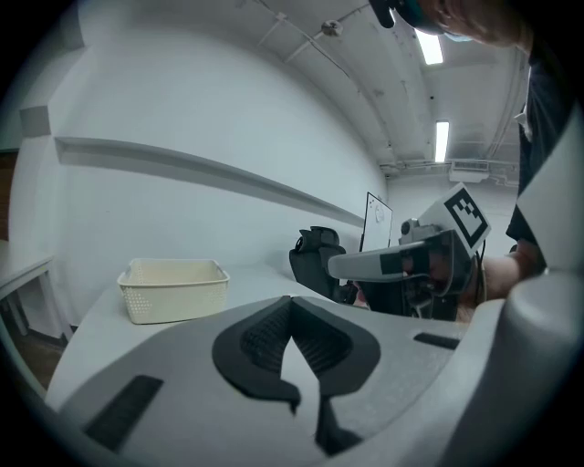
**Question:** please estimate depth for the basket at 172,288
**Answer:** 301mm

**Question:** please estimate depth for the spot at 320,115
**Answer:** 1480mm

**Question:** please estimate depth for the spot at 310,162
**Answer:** 1426mm

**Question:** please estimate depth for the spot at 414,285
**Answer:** 116mm

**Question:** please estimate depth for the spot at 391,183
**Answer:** 3611mm

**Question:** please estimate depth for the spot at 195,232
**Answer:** 893mm

